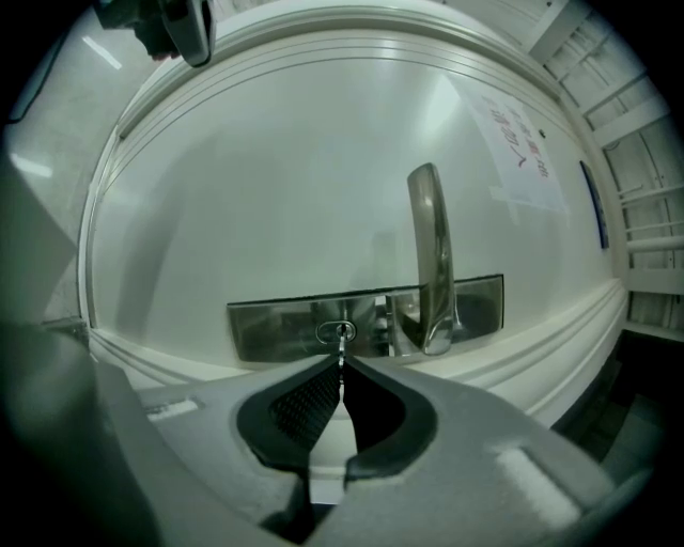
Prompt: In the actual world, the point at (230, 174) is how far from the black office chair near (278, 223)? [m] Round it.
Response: I can't tell, because I don't see any black office chair.

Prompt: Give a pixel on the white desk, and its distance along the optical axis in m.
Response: I'd need a view that shows the white desk, and this one doesn't.

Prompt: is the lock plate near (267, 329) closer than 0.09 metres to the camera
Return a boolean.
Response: false

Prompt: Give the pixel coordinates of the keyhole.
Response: (341, 330)

